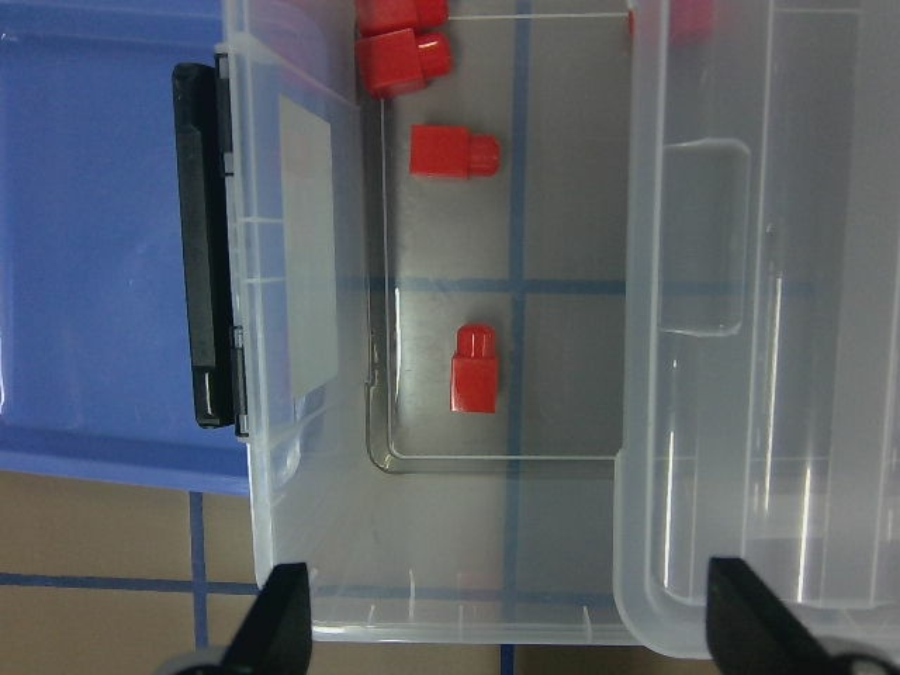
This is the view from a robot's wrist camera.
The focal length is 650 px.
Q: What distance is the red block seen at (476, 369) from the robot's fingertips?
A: roughly 10.7 in
